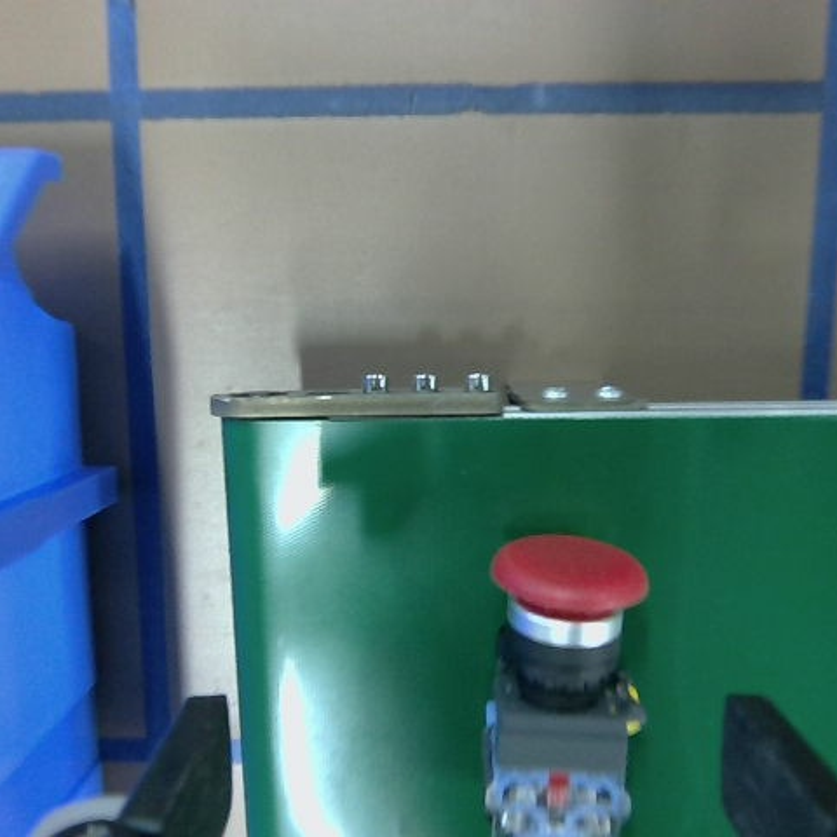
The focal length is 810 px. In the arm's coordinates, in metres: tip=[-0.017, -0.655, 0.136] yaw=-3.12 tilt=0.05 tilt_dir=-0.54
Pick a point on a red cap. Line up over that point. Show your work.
Red cap: pixel (562, 576)
Going straight down, the gripper lands at: (477, 604)
Error right in the picture: about 0.022 m
Error up in the picture: about 0.011 m
Picture right, in the arm's axes = (cos(yaw), sin(yaw)) = (cos(-3.12), sin(-3.12)) = (-1.000, -0.022)
Picture up, in the arm's axes = (-sin(yaw), cos(yaw)) = (0.022, -1.000)
Move = error right * picture right + error up * picture up = 0.022 * (-1.000, -0.022) + 0.011 * (0.022, -1.000) = (-0.022, -0.011) m
New position = tip + move = (-0.017, -0.655) + (-0.022, -0.011) = (-0.039, -0.666) m
Distance to move = sqrt((-0.022)^2 + (-0.011)^2) = 0.025 m
Lined up already (within 0.02 m)? 0.025 >= 0.02, so no
